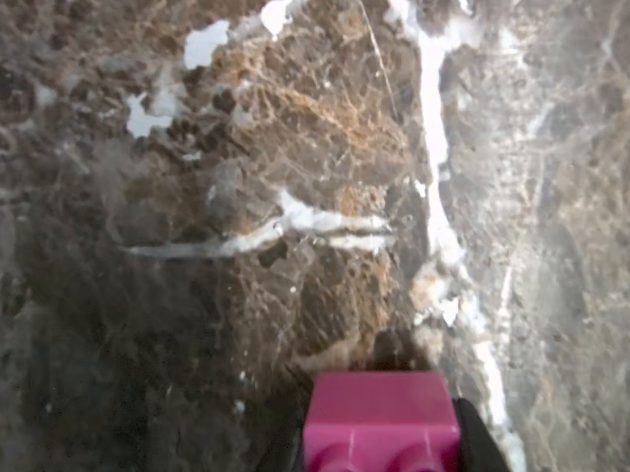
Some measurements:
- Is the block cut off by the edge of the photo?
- Yes, it is cut off.
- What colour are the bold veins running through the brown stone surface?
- White
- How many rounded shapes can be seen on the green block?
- The block is pink, not green, and two rounded shapes can be seen on it.
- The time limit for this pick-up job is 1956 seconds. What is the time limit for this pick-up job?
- The time limit is 1956 seconds.
